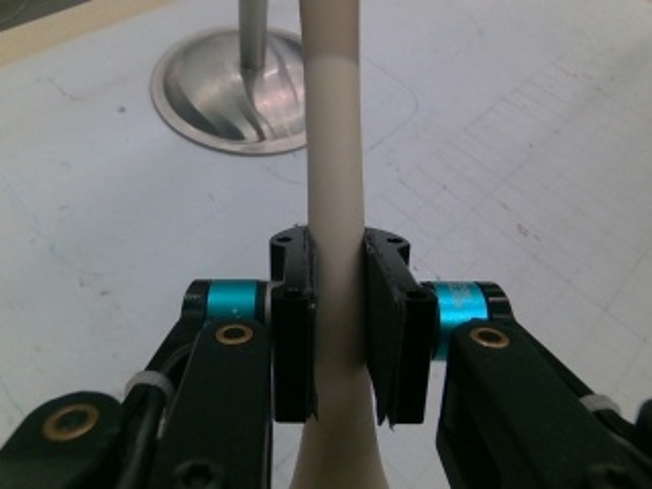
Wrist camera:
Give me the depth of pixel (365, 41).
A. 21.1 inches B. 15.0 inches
B. 15.0 inches
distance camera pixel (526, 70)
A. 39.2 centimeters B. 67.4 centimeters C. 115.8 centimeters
A. 39.2 centimeters
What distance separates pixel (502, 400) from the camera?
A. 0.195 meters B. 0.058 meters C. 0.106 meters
B. 0.058 meters
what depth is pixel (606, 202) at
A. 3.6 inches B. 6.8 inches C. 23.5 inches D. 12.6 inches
D. 12.6 inches
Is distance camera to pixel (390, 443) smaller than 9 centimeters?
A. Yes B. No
B. No
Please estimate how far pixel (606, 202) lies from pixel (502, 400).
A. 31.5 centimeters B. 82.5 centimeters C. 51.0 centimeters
A. 31.5 centimeters
